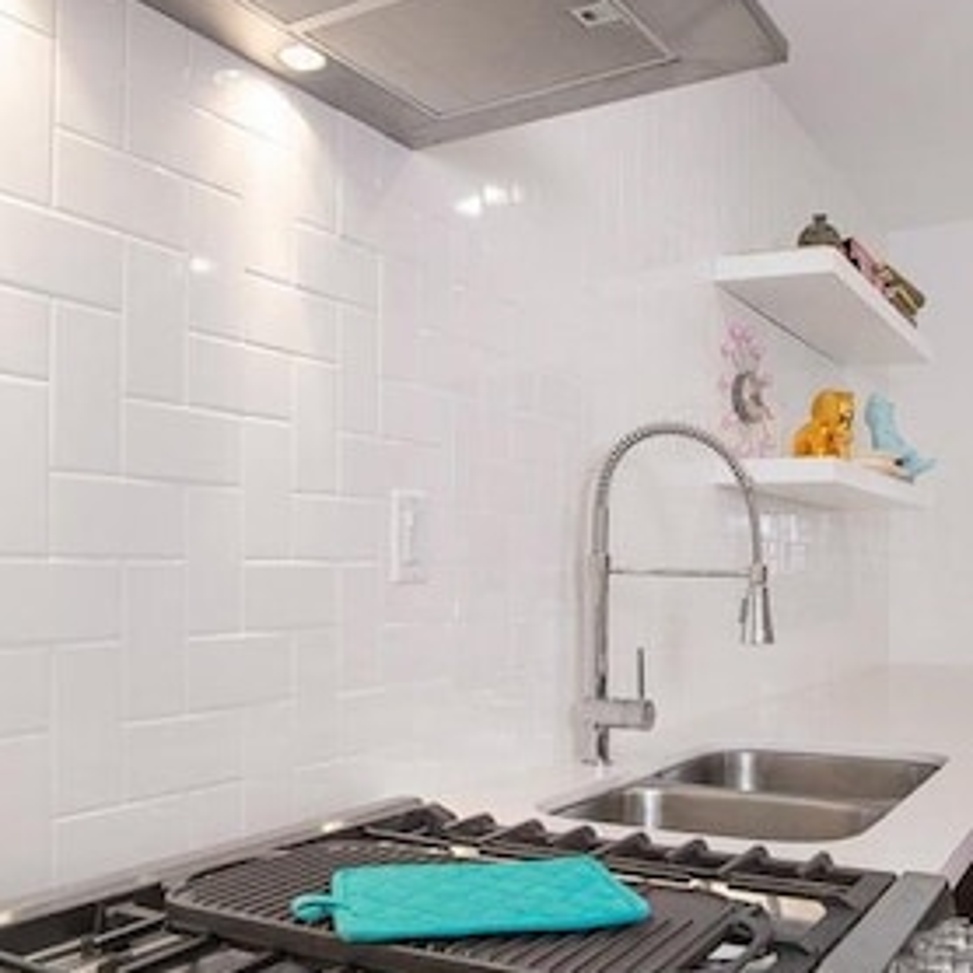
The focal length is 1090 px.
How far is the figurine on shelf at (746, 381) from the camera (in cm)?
256.4
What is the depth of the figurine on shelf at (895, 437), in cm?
294.7
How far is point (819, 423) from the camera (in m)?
2.584
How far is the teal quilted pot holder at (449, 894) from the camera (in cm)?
85.4
